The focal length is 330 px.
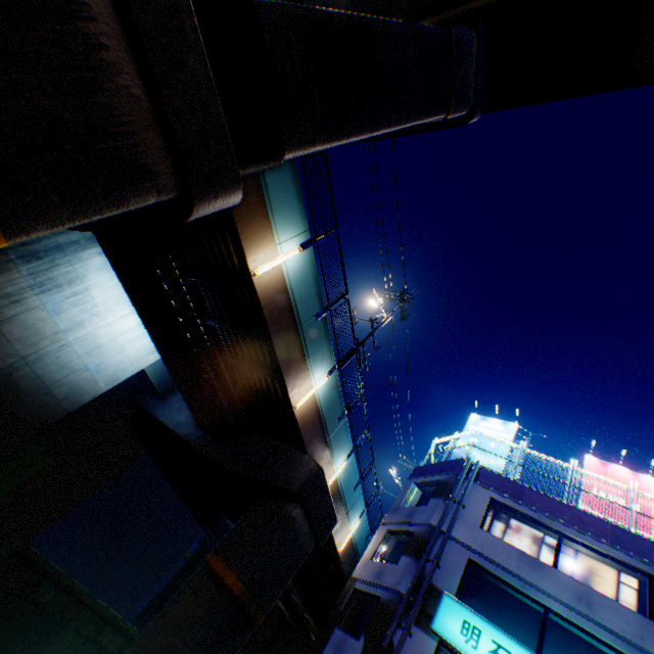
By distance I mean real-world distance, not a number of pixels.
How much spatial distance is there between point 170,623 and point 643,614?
1584cm

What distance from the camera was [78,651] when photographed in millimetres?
18469

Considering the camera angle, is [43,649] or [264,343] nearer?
[264,343]

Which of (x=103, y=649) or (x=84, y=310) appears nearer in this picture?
(x=84, y=310)

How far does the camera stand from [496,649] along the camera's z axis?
428 inches

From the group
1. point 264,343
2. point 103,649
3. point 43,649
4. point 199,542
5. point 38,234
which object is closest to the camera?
point 38,234

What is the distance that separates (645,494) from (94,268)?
2537 centimetres

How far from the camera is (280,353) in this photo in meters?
10.4

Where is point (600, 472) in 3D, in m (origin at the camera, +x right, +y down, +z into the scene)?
(14.13, 7.53, 16.91)

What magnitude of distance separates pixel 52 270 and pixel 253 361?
8.53 meters

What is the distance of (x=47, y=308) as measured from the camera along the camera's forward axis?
1259 centimetres

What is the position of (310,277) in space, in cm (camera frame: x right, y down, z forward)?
(-55, -162, 1070)

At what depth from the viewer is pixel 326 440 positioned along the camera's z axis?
1366 centimetres

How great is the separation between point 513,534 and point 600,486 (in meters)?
6.04

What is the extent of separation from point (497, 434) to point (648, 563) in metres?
7.83

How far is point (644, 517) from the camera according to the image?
14906 mm

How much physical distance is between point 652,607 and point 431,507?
7.59m

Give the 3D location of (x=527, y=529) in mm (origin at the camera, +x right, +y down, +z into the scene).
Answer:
(8760, 8849, 14266)

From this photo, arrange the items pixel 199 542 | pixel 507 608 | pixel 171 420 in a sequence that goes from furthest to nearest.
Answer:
pixel 199 542, pixel 171 420, pixel 507 608

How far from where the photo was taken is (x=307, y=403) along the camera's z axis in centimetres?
1205

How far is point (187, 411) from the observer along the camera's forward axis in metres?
16.0

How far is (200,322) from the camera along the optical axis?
452 inches

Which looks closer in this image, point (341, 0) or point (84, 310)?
point (84, 310)
